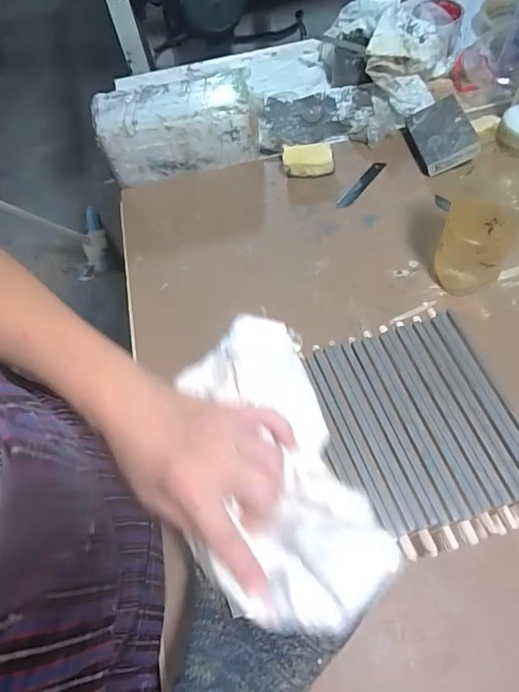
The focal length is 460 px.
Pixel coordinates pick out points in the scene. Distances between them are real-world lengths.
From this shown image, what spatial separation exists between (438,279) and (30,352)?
0.438 m

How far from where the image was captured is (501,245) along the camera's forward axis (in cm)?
44.5

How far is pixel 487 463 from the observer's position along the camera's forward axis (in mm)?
336

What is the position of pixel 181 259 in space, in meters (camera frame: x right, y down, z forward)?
(-0.100, -0.110, 0.591)

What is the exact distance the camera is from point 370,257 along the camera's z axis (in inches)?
22.20

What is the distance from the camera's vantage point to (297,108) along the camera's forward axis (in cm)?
74.5

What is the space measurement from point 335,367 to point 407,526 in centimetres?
12.9

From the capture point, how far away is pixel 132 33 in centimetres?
112.3

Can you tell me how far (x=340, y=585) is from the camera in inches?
11.20

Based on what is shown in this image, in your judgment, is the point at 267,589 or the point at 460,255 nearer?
the point at 267,589

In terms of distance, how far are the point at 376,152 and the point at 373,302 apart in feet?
0.833

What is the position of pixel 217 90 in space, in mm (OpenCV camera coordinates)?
(-58, -353, 638)

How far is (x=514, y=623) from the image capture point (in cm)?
38.2

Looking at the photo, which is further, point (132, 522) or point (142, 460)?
point (132, 522)

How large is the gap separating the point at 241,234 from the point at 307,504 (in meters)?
0.387

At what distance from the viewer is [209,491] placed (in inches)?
11.76

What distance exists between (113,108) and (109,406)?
1.600 ft

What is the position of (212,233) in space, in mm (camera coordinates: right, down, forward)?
(-61, -147, 603)

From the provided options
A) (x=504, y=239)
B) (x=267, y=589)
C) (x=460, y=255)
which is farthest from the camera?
(x=460, y=255)

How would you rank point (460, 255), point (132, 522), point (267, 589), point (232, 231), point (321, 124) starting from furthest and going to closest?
point (321, 124)
point (232, 231)
point (460, 255)
point (132, 522)
point (267, 589)

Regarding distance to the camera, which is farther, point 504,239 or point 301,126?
point 301,126

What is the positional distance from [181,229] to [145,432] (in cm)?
37.1

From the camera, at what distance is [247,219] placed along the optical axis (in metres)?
0.611
